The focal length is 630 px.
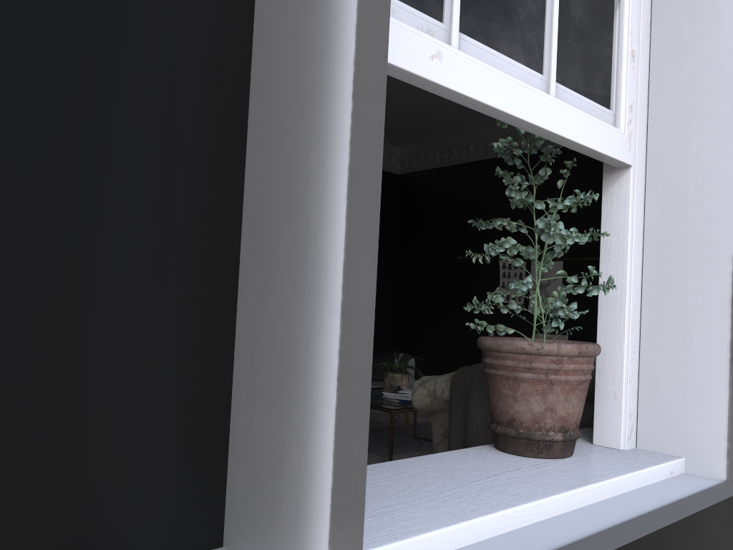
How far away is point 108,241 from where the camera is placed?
0.93m

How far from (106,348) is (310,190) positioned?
378 millimetres

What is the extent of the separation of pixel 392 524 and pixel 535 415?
77 centimetres

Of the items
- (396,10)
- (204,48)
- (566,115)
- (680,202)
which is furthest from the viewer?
(680,202)

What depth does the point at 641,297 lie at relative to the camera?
2125 mm

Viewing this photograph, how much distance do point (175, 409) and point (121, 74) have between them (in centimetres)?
51

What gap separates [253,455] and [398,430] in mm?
6284

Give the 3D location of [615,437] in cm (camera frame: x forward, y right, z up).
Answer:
(206, 81, -49)

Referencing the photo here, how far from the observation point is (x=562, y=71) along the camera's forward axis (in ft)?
5.99

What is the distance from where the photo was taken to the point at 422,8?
1.42 metres

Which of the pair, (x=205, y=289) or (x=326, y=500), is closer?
(x=326, y=500)

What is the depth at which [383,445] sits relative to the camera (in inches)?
247

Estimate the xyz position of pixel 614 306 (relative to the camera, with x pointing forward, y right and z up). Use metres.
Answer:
(2.09, 0.82, -0.06)

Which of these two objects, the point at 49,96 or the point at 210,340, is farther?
the point at 210,340

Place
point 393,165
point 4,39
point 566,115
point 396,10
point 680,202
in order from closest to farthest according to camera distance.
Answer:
point 4,39 → point 396,10 → point 566,115 → point 680,202 → point 393,165

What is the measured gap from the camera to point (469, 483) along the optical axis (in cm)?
155

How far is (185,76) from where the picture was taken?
1.01 metres

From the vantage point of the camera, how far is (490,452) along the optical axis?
191cm

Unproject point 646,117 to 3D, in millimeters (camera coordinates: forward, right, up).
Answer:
(2138, 942, 575)

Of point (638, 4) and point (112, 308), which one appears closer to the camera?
point (112, 308)

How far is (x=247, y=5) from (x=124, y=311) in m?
0.56

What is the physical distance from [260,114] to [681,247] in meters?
1.54

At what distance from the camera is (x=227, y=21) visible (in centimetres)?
106
